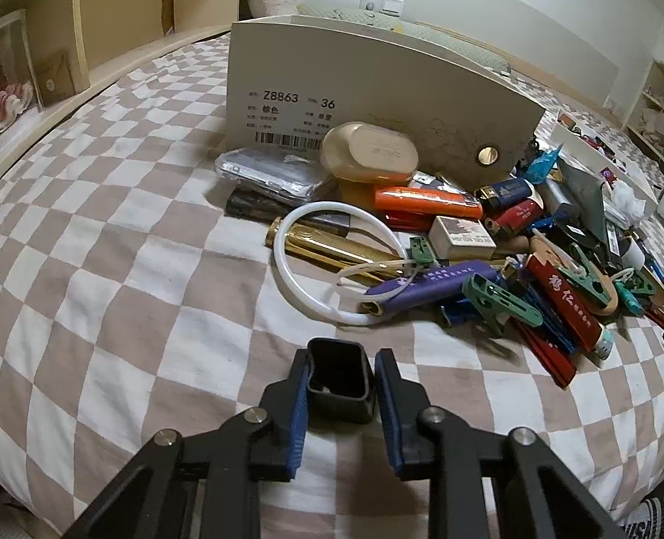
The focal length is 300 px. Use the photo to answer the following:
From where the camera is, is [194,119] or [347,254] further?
[194,119]

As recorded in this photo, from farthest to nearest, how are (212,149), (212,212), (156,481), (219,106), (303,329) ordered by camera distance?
(219,106) > (212,149) > (212,212) > (303,329) > (156,481)

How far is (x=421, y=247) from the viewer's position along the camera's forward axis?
0.17 metres

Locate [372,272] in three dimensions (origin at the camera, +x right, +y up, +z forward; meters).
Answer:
(0.022, -0.002, 0.163)

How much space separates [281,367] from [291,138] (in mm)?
182

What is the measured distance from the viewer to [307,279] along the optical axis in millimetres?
156

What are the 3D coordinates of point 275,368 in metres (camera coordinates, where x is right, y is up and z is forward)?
(-0.024, -0.042, 0.120)

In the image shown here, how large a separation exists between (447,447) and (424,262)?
0.11 metres

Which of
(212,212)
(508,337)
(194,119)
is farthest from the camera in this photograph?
(194,119)

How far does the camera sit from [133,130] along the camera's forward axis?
0.790 feet

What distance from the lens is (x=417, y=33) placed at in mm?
864

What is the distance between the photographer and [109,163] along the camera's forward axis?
0.20 metres

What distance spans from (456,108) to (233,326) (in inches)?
8.60

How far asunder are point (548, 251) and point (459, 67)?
0.519 ft

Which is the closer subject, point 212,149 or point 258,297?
point 258,297

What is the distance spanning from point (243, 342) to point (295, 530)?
0.274 ft

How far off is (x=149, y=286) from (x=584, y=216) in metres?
0.37

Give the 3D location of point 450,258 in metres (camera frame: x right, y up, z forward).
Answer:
(0.078, 0.008, 0.186)

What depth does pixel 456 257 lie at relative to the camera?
186 millimetres

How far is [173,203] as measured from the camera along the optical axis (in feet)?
0.59

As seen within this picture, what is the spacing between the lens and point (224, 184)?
20.0 centimetres

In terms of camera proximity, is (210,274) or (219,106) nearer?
(210,274)

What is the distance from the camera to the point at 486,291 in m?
0.14
